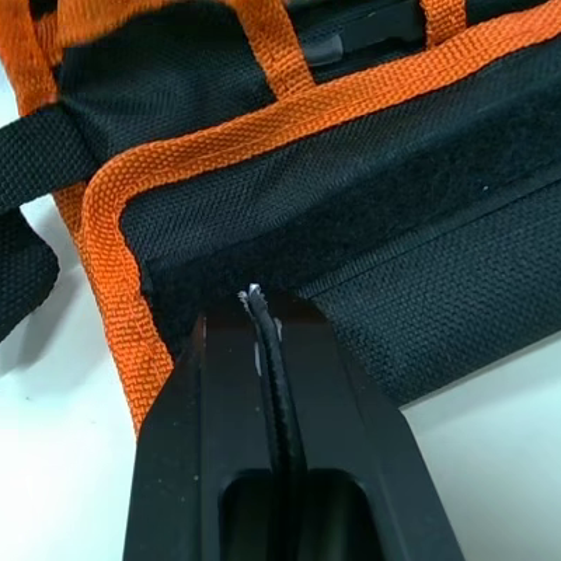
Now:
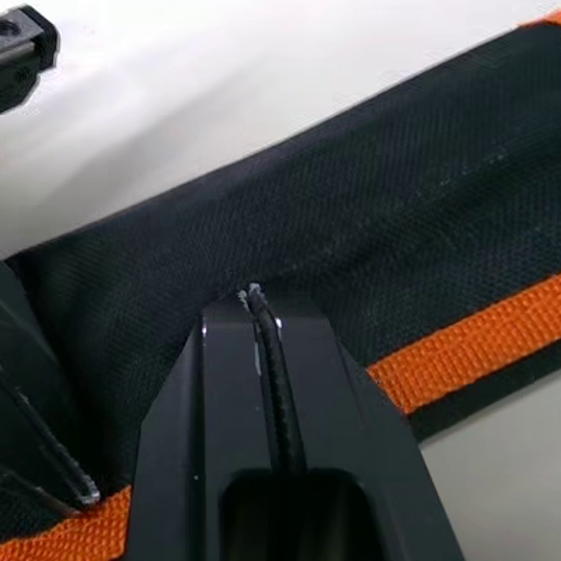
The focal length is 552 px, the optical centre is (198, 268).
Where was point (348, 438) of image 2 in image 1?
on the gripper
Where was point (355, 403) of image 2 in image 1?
on the gripper
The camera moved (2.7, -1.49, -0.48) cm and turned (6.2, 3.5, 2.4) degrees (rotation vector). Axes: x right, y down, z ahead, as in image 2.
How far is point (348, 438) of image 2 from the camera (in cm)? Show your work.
Same point in image 1: it moves with the camera, so can't triangulate
Depth ≈ 6.1 cm
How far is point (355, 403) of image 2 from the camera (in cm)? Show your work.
Same point in image 1: it moves with the camera, so can't triangulate
Depth ≈ 6.5 cm
